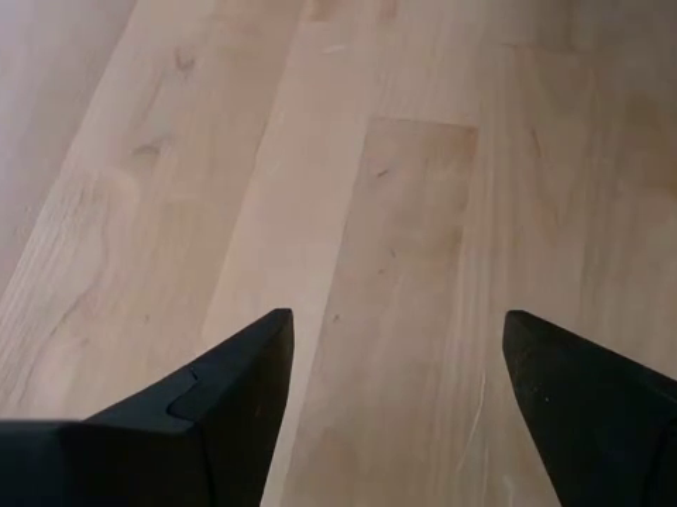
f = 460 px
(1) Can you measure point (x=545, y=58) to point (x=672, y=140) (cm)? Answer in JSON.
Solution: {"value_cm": 6}
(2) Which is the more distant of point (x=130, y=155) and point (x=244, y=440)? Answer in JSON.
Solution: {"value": "point (x=130, y=155)"}
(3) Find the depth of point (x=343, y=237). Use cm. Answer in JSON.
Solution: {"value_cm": 19}
